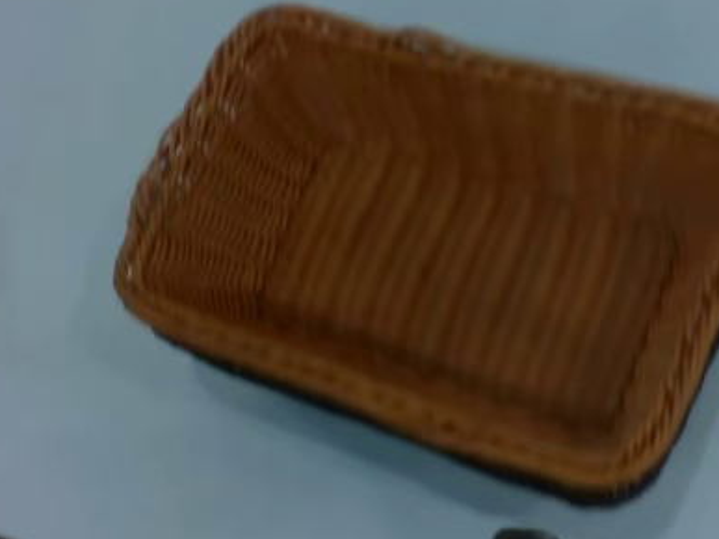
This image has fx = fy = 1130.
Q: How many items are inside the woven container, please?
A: None that can be seen.
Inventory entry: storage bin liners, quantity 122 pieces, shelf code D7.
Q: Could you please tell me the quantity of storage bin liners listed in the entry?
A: The entry lists 122 pieces.
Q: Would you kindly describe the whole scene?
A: A brown woven basket with a braided rim sits at an angle on a plain, pale blue-grey surface. It looks empty, and its right side is partly cut off by the edge of the photo. The picture is somewhat blurry, and a small dark shape shows at the bottom edge.
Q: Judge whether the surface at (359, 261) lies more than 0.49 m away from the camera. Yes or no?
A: yes
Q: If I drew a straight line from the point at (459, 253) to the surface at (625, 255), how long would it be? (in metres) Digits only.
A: 0.094
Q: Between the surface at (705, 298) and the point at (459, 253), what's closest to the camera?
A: surface at (705, 298)
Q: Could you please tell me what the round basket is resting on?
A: The basket is actually rectangular with rounded corners, and it rests on a plain, pale blue-grey surface.
